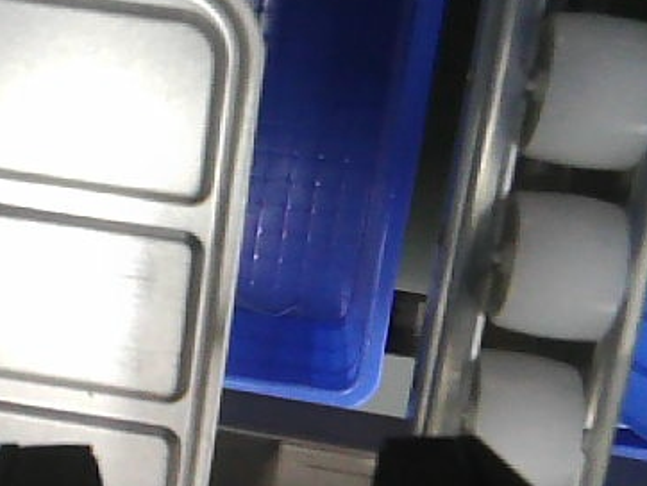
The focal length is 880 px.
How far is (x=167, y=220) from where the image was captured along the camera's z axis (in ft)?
0.60

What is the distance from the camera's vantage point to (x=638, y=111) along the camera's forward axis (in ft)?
0.64

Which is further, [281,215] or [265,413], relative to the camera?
[281,215]

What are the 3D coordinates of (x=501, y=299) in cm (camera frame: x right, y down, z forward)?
(3.7, 1.2, 19.4)

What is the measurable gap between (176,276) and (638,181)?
102mm

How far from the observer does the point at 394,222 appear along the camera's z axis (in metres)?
0.60

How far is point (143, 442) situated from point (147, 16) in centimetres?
9.1

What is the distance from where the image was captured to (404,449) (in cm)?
10.6

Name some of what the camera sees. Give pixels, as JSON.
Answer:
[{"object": "blue gridded plastic crate", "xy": [324, 127]}]

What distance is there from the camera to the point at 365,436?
0.23 metres

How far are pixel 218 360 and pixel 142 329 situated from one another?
1.8cm

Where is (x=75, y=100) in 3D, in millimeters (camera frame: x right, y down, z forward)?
(-50, -29, 177)

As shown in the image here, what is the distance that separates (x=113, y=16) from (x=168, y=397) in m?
0.08

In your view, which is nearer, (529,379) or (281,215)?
(529,379)

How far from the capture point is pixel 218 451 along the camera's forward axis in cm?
23.3

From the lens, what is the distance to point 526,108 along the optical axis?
194mm

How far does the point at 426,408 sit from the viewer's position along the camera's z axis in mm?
211

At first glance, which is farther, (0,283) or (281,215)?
(281,215)
